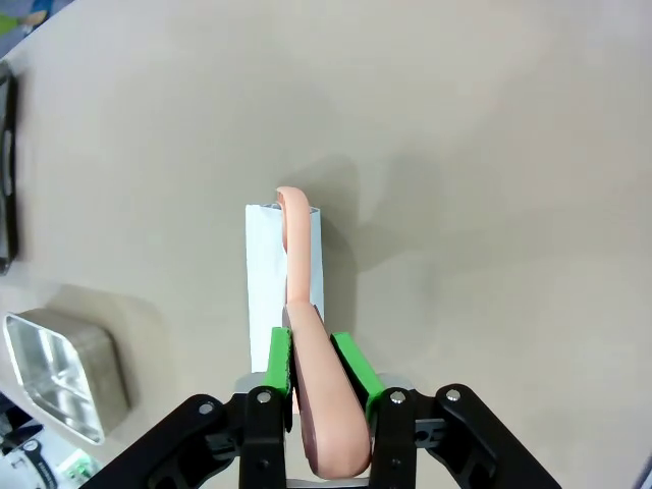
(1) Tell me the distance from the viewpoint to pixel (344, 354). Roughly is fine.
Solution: Around 5 inches
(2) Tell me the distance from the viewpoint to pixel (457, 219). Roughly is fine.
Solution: Around 8 inches
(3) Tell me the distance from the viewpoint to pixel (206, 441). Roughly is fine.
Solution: Around 4 inches
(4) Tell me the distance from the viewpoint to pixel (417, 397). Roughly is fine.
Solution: Around 4 inches
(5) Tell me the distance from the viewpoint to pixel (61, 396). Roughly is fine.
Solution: Around 14 inches
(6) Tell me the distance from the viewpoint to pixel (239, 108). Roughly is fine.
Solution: Around 9 inches
